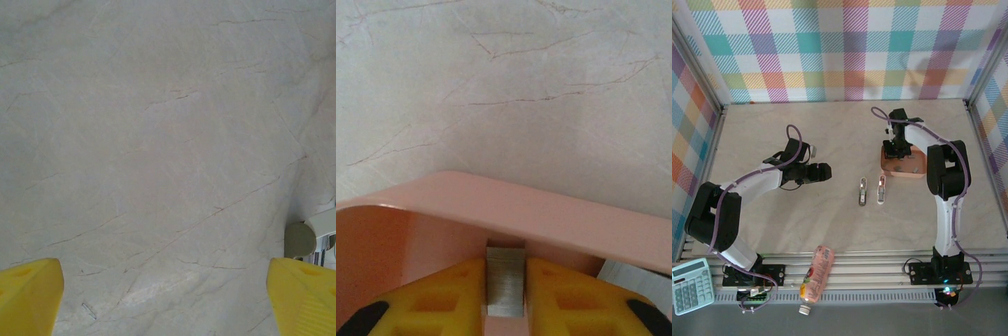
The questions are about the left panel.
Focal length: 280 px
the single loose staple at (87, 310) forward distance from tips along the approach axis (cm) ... 3
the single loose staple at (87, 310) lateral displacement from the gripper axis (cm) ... 4 left
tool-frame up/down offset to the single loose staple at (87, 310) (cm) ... 6 down
